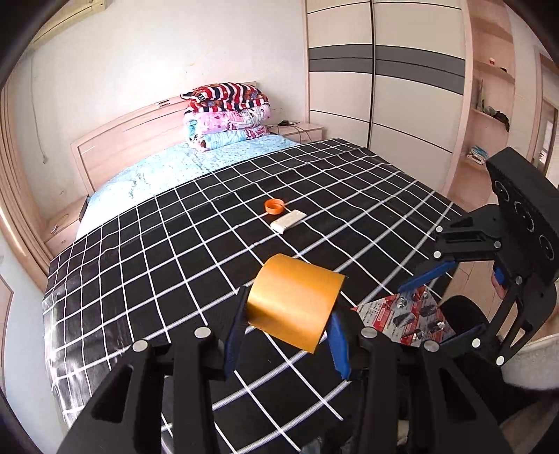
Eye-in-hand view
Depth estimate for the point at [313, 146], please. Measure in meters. 0.565 meters.
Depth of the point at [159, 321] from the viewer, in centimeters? 20.8 centimeters.
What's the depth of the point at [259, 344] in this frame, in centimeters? 19.5 centimeters.
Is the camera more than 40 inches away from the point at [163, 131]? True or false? True.
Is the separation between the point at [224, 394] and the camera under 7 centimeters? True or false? False.
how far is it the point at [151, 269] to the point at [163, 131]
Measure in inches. 68.3 inches.
